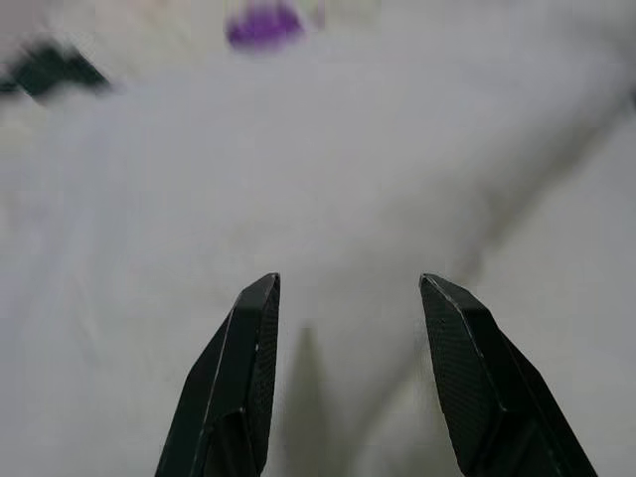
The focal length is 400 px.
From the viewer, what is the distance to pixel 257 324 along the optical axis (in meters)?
0.082

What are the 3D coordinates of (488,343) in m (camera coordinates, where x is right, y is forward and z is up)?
(0.033, 0.078, -0.021)

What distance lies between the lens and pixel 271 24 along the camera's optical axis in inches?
17.27

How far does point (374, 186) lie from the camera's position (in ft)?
0.602

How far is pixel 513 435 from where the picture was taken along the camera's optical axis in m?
0.069

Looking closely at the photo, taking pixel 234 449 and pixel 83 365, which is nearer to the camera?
pixel 234 449

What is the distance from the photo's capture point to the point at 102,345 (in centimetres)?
16.6

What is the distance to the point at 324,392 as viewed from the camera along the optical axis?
0.444ft

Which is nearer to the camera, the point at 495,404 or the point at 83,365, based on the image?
the point at 495,404

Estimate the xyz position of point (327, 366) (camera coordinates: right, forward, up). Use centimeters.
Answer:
(0.3, 13.9, -4.5)

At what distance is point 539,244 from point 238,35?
37.6 centimetres

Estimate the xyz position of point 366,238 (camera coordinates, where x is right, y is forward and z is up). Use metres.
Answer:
(0.019, 0.167, -0.001)

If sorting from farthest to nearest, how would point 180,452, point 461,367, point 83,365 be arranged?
point 83,365 → point 461,367 → point 180,452

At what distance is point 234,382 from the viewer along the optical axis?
2.80 inches

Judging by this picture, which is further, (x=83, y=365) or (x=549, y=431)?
(x=83, y=365)

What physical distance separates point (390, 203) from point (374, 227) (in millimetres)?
16

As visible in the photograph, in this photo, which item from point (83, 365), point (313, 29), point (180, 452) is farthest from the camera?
point (313, 29)

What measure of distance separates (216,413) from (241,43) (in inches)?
17.23

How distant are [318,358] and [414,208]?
8.0cm

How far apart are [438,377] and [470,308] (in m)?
0.022

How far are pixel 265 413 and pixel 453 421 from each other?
40mm

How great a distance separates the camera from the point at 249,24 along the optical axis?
0.448 m

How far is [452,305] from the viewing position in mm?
89
